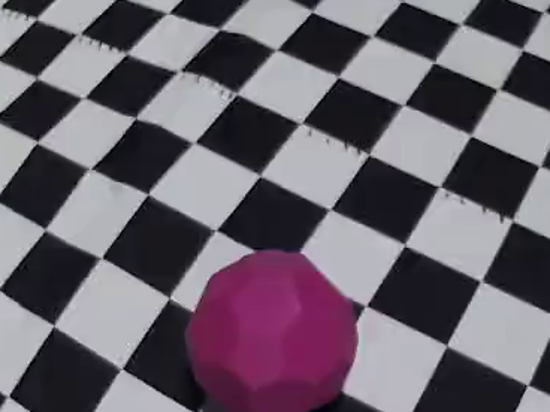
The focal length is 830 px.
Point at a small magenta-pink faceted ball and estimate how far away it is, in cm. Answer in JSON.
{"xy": [271, 335], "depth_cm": 14.6}
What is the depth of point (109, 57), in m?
0.216
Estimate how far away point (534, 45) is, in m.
0.231
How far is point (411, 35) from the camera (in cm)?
22.9
